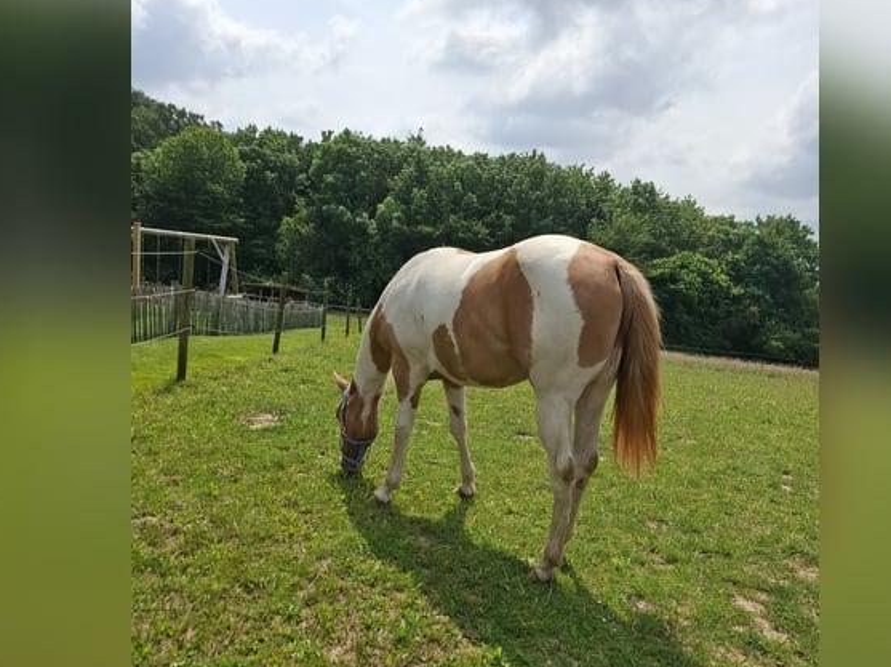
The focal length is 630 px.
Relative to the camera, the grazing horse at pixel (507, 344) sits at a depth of 3.32 m.
